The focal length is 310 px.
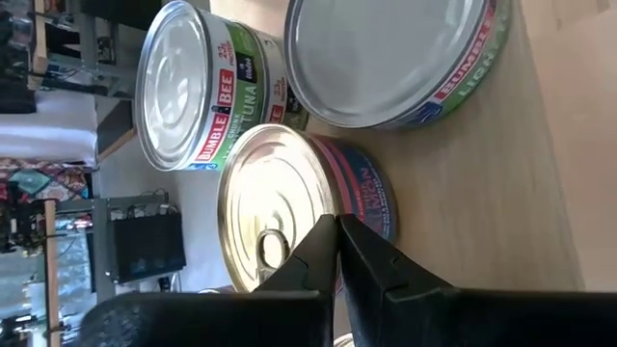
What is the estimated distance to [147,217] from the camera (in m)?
2.408

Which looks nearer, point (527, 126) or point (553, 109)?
point (527, 126)

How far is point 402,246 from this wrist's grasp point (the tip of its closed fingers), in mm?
44

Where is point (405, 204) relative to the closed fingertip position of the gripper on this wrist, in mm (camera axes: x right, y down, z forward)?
(32, -7, 27)

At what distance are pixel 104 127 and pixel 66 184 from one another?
0.874 m

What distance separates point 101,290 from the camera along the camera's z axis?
2.344 m

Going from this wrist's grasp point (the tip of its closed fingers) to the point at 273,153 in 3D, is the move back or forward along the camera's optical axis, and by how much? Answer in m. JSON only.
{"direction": "forward", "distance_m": 0.027}

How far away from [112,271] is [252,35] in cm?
258.8

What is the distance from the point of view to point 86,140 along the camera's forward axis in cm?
395.4

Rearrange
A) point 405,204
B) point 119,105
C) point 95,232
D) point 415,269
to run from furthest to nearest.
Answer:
1. point 119,105
2. point 95,232
3. point 405,204
4. point 415,269

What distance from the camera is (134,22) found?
8.757 feet

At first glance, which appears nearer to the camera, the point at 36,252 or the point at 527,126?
the point at 527,126

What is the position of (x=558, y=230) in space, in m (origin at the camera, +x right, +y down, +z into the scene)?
(0.081, 0.018, 0.101)

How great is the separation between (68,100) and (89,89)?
0.954 metres

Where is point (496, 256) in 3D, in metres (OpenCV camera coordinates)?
(0.067, 0.029, 0.112)

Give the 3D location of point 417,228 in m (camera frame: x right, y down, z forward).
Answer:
(0.046, 0.022, 0.133)

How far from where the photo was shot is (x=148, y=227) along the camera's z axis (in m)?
2.393

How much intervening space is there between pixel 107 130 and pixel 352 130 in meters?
4.591

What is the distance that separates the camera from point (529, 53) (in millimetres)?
108

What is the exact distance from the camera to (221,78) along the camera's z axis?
0.136m

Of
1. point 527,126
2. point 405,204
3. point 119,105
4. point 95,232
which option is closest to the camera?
point 527,126

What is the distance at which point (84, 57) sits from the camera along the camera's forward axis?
2.645 metres

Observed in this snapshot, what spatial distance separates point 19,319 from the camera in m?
2.386

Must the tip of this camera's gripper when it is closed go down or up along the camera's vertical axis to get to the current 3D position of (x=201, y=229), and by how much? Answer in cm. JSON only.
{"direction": "down", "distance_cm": 37.9}

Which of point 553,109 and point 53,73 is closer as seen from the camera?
point 553,109

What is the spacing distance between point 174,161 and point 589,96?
0.848 feet

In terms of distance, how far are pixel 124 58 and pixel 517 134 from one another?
11.929ft
